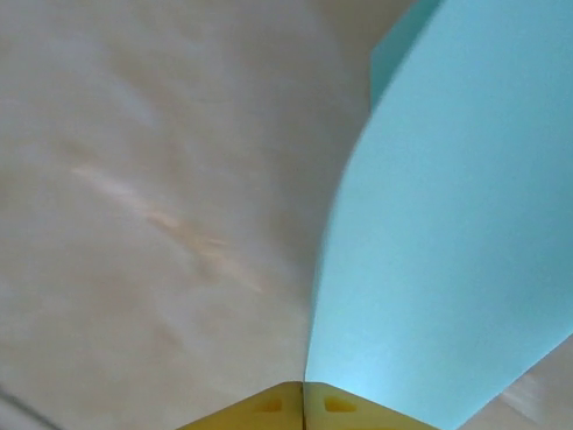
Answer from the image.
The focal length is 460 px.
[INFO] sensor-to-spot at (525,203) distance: 123 mm
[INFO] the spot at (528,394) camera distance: 133 mm
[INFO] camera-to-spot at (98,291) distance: 147 mm
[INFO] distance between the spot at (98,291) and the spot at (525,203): 131 mm
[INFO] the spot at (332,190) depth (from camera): 131 mm
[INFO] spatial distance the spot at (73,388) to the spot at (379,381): 103 mm
